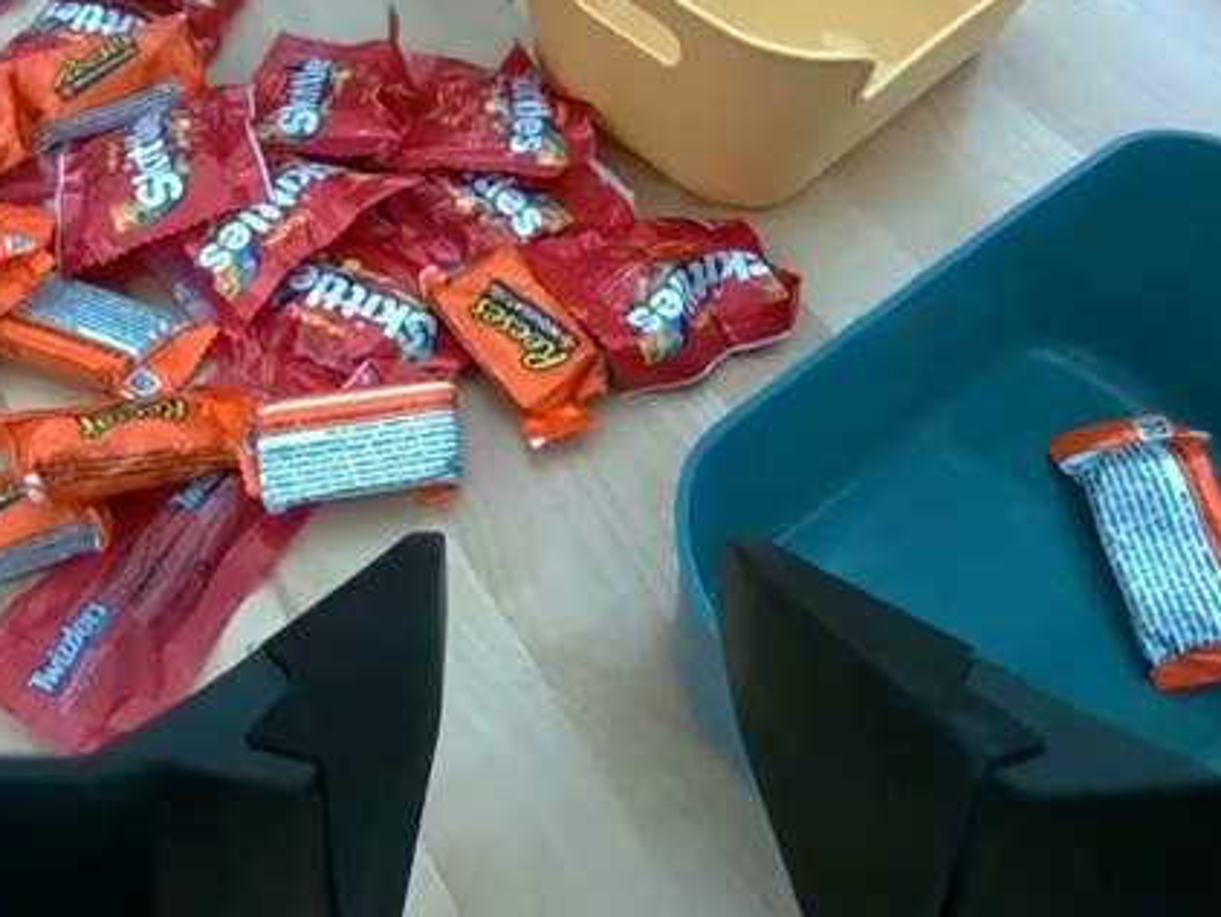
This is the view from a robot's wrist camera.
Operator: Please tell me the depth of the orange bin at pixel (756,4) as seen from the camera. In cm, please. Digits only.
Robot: 39.0
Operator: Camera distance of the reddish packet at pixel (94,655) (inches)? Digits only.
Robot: 9.3
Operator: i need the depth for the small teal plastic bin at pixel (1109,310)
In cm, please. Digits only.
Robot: 28.1
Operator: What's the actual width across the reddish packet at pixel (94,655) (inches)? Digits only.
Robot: 1.7
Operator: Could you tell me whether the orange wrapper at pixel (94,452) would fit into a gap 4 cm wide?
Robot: yep
